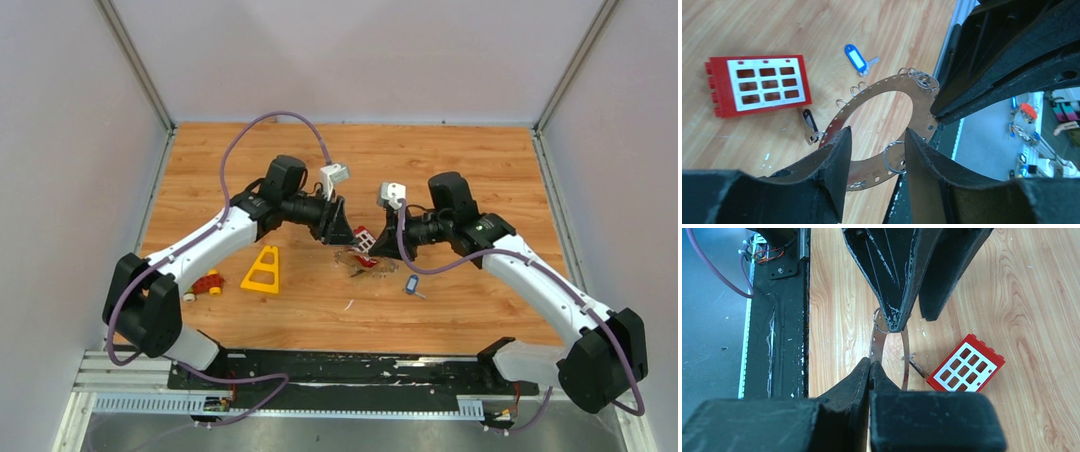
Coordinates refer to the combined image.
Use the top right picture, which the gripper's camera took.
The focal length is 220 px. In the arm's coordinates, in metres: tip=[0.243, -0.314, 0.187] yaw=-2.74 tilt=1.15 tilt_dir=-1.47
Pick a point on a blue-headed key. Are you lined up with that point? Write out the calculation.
Blue-headed key: at (856, 59)
Where the gripper would land if lowered straight down: (805, 136)
Error right in the picture: about 0.073 m
Error up in the picture: about 0.126 m
Picture right, in the arm's axes = (cos(yaw), sin(yaw)) = (cos(-2.74), sin(-2.74)) = (-0.920, -0.391)
Picture up, in the arm's axes = (-sin(yaw), cos(yaw)) = (0.391, -0.920)
Move = error right * picture right + error up * picture up = 0.073 * (-0.920, -0.391) + 0.126 * (0.391, -0.920) = (-0.018, -0.144) m
Goal = tip + move = (0.243, -0.314) + (-0.018, -0.144) = (0.225, -0.458) m
Distance to move = sqrt((-0.018)^2 + (-0.144)^2) = 0.145 m
Lined up (within 0.02 m)? 0.145 >= 0.02, so no
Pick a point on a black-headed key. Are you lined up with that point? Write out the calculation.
Black-headed key: at (809, 120)
Where the gripper would land if lowered straight down: (805, 136)
Error right in the picture: about 0.003 m
Error up in the picture: about 0.022 m
Picture right, in the arm's axes = (cos(yaw), sin(yaw)) = (cos(-2.74), sin(-2.74)) = (-0.920, -0.391)
Picture up, in the arm's axes = (-sin(yaw), cos(yaw)) = (0.391, -0.920)
Move = error right * picture right + error up * picture up = 0.003 * (-0.920, -0.391) + 0.022 * (0.391, -0.920) = (0.006, -0.021) m
Goal = tip + move = (0.243, -0.314) + (0.006, -0.021) = (0.249, -0.335) m
Distance to move = sqrt(0.006^2 + (-0.021)^2) = 0.022 m
Lined up (within 0.02 m)? 0.022 >= 0.02, so no
